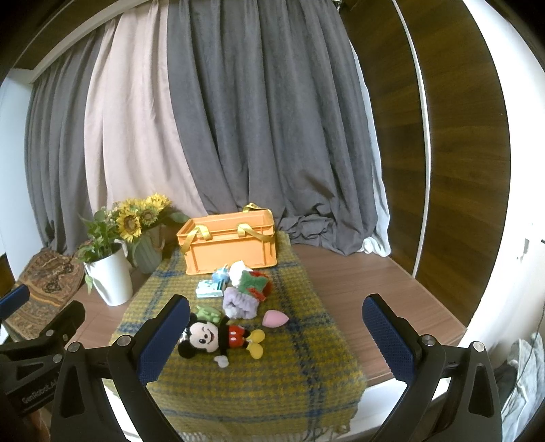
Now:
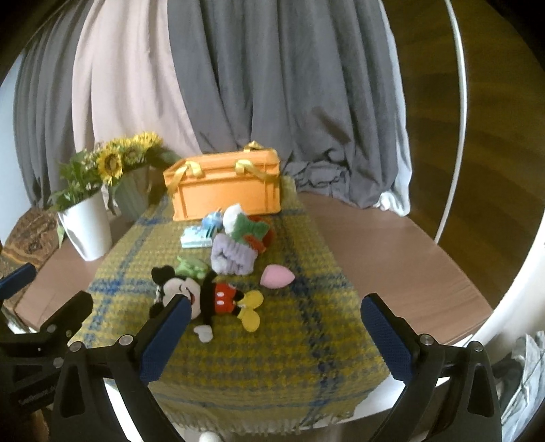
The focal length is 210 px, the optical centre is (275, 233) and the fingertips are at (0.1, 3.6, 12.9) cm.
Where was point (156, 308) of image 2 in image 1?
[183, 344]
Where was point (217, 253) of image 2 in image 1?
[227, 302]
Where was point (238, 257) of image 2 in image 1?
[244, 305]
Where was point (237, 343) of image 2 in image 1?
[247, 367]
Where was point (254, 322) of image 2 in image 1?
[259, 352]
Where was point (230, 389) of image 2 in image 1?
[243, 399]
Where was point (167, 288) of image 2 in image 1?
[193, 329]
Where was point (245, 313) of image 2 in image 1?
[252, 346]
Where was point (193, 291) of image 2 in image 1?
[213, 331]
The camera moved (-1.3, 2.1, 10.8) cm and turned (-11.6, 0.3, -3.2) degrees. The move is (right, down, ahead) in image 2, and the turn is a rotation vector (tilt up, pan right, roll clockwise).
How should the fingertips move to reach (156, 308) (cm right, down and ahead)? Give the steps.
Same point in image 1: (183, 344)
Lens distortion: large, but it has little effect on this depth
With the camera's turn undone = (183, 344) rotated by (11.6, -0.3, 3.2) degrees = (184, 290)
Shift in x = 184 − 156 = 28 px
Pixels from centre = 184 − 275 = -91 px
Depth = (focal length × move right − pixels from centre × move ahead) / shift = (210 × (-1.3) − (-91) × 10.8) / 28 = (-273 − (-982.8)) / 28 = 709.8 / 28 = 25.3 cm
Right of the camera ≈ -17.0 cm
Down from the camera ≈ 10.8 cm
Offset = (right, down, depth) − fingertips = (-17.0, 10.8, 25.3) − (0.1, 3.6, 12.9) = (-17.1, 7.2, 12.4) cm
Between the fingers? no
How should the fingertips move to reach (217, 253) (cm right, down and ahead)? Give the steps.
Same point in image 1: (227, 302)
Lens distortion: small
With the camera's turn undone = (227, 302) rotated by (11.6, -0.3, 3.2) degrees = (225, 255)
Shift in x = 225 − 217 = 8 px, too small to triangulate
Estimated depth ≈ 34.1 cm
Right of the camera ≈ -9.7 cm
Down from the camera ≈ 3.2 cm
Offset = (right, down, depth) − fingertips = (-9.7, 3.2, 34.1) − (0.1, 3.6, 12.9) = (-9.8, -0.4, 21.2) cm
Between the fingers? no
